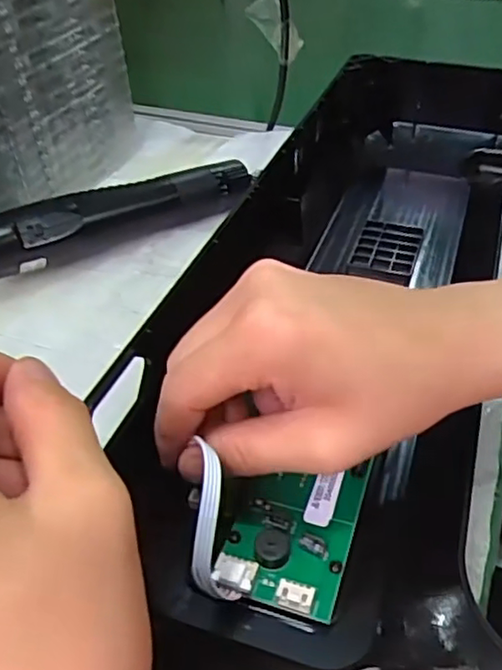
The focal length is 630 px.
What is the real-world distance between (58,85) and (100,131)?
0.06 meters

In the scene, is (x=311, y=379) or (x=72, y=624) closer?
(x=72, y=624)

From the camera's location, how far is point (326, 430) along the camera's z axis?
0.21 metres

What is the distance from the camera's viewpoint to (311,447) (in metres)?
0.21

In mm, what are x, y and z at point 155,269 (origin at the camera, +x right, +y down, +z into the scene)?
(-62, -42, 409)

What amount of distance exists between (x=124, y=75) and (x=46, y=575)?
1.592ft

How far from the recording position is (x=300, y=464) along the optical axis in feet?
0.71

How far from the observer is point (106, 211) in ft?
1.36

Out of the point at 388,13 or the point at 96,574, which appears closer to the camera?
the point at 96,574

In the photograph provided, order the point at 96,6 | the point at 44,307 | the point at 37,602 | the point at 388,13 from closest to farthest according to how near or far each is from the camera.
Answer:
the point at 37,602
the point at 44,307
the point at 96,6
the point at 388,13

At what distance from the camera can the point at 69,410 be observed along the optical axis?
0.16m

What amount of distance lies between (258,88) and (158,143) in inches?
40.63

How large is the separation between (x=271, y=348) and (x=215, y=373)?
22mm

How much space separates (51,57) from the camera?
0.46 metres

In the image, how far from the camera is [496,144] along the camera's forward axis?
505 mm

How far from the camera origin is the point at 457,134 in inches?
20.15

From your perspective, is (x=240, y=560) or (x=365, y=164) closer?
(x=240, y=560)

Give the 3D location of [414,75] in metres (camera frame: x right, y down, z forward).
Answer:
(0.126, -0.200, 0.497)

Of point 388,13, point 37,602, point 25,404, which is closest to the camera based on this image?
point 37,602

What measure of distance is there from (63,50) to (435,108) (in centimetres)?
28.6

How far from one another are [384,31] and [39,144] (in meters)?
0.81

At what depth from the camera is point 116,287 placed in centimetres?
39.5

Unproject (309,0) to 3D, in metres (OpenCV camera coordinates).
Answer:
(0.099, -0.570, 1.101)
